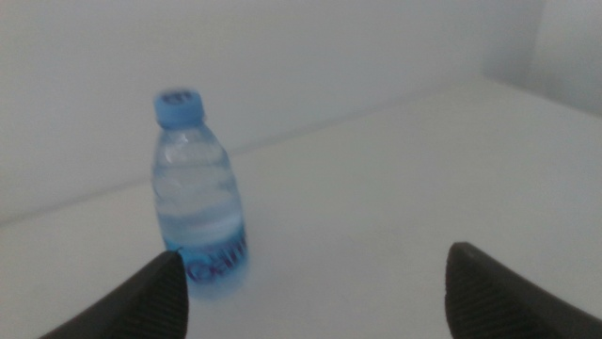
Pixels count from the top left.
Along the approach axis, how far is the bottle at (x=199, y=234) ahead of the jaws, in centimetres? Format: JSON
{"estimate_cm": 17.8}

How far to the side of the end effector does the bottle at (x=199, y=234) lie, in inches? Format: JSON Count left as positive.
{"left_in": 3.1}

